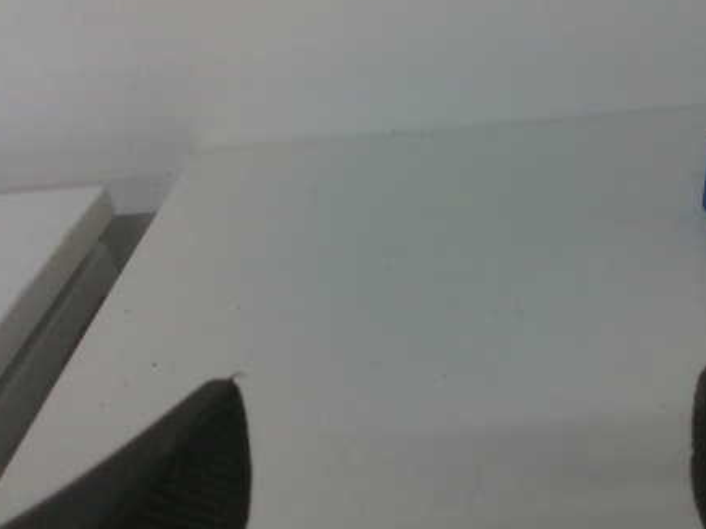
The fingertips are 15.9 cm off the table.
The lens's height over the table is 25.0 cm.
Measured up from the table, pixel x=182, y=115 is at 3.0 cm.
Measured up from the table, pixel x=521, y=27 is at 8.0 cm.
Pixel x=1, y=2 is 13.0 cm above the table.
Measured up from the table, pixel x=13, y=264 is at 0.0 cm.
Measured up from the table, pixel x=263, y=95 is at 4.2 cm.
